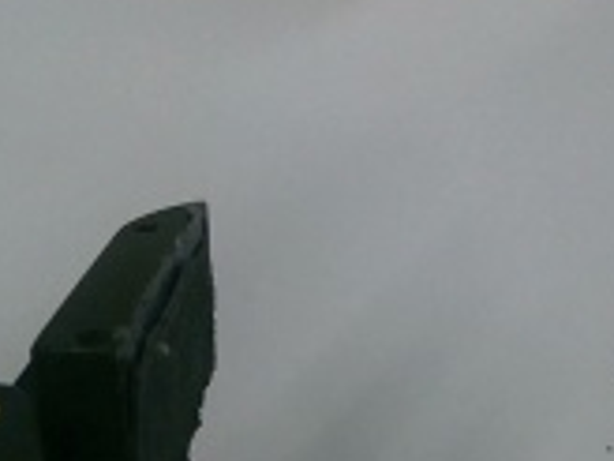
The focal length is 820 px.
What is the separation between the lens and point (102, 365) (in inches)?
2.84

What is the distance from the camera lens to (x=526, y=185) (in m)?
0.229

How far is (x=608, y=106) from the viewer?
0.249m

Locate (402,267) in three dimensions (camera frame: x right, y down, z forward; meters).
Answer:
(0.025, 0.010, 0.210)

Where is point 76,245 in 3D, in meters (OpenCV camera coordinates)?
(-0.057, 0.004, 0.204)

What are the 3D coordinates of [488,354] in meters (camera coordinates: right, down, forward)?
(0.045, 0.030, 0.199)

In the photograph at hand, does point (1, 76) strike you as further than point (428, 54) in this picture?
No

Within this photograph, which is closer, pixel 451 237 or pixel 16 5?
pixel 451 237

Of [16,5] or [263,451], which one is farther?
[16,5]

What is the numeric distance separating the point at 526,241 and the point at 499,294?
1.9 centimetres

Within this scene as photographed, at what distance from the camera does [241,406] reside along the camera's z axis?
0.608 ft

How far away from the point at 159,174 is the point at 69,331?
0.481 ft

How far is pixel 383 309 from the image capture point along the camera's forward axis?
0.202 m

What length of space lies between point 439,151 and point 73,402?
0.173 metres

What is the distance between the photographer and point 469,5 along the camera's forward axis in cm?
26.8

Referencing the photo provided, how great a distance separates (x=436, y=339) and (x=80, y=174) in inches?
3.99

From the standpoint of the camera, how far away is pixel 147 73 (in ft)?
0.778

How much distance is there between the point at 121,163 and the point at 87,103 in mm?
23

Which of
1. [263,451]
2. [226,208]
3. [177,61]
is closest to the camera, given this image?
[263,451]

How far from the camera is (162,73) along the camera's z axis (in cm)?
23.8

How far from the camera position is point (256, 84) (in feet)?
0.784

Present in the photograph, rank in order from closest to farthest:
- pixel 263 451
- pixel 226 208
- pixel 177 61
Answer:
1. pixel 263 451
2. pixel 226 208
3. pixel 177 61
